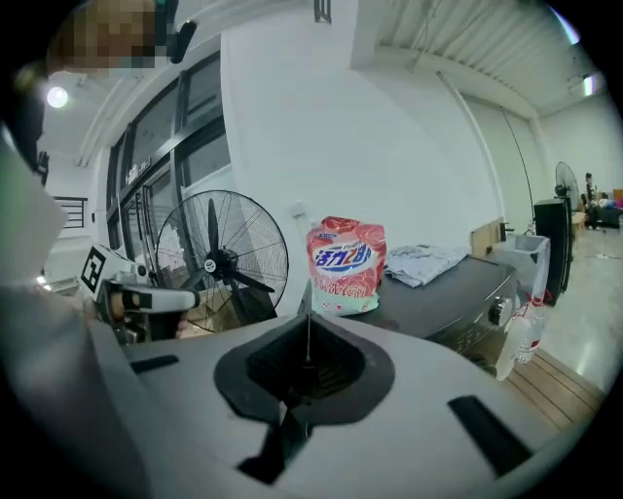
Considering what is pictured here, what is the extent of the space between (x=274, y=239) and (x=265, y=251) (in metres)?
0.092

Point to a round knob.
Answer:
[501, 311]

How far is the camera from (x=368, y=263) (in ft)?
1.102

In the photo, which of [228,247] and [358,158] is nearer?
[228,247]

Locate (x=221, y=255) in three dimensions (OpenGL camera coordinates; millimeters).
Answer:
(-475, -52, -710)

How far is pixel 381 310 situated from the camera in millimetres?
316

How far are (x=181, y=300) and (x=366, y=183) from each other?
3.449ft

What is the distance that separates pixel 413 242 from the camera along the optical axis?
0.920 meters

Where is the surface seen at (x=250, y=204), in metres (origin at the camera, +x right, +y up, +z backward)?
(-0.318, 0.222, -0.729)

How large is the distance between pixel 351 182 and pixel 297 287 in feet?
2.691

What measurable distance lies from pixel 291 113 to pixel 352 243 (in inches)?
44.43

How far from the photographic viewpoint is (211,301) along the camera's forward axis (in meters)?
1.014

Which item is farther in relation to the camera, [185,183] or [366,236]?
[185,183]

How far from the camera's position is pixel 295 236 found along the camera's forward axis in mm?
989

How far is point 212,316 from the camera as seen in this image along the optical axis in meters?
0.929

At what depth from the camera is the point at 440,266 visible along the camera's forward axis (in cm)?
33.7

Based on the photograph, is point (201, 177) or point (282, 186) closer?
point (282, 186)

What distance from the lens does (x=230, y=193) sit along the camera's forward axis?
699mm
